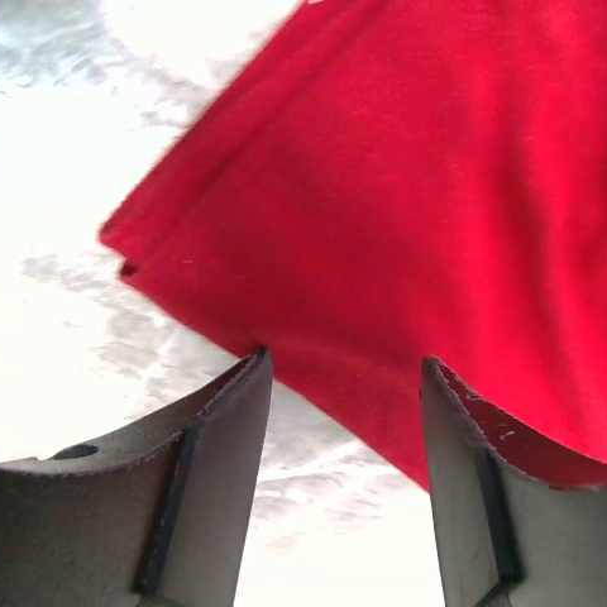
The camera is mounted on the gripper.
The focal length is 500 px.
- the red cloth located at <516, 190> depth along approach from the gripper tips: 0.047 metres.
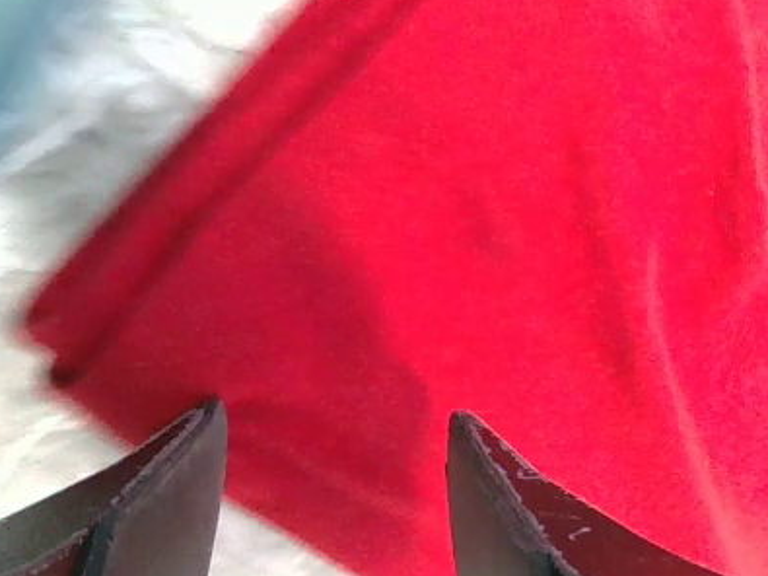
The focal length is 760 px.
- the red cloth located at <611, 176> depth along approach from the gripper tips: 0.048 metres.
